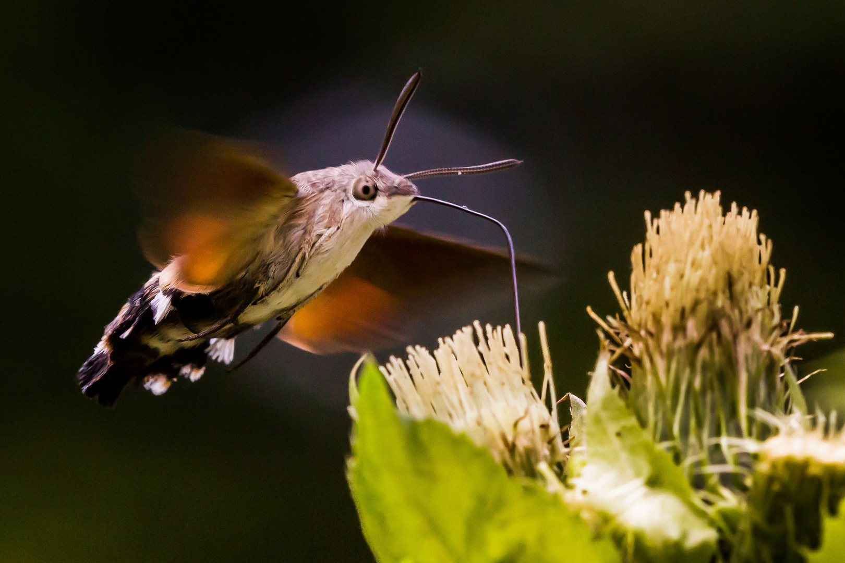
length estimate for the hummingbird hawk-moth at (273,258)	4.6 cm
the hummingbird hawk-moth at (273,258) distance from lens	8.1 cm
